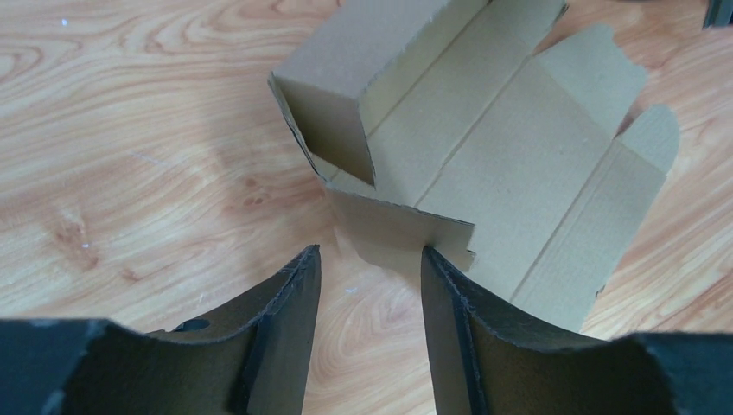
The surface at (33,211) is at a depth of 7.2 in.
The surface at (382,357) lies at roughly 8.7 in from the camera.
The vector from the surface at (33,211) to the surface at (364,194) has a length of 6.7 in.
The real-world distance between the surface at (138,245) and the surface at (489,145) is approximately 8.7 in.
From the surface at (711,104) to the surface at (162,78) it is 16.7 in.
